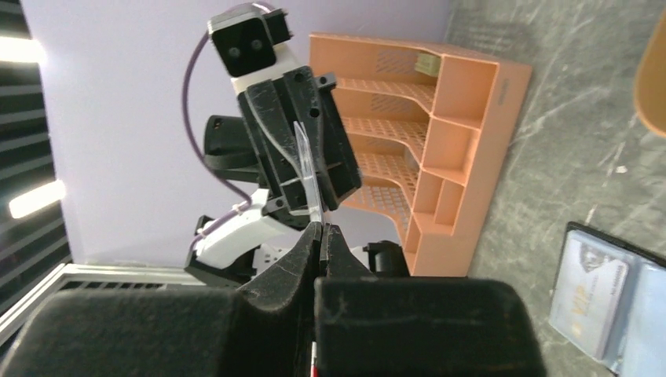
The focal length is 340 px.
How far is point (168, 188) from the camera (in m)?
0.844
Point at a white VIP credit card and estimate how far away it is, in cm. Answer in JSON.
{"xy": [593, 267], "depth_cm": 28.1}
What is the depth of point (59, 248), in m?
3.037
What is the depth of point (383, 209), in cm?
70.4
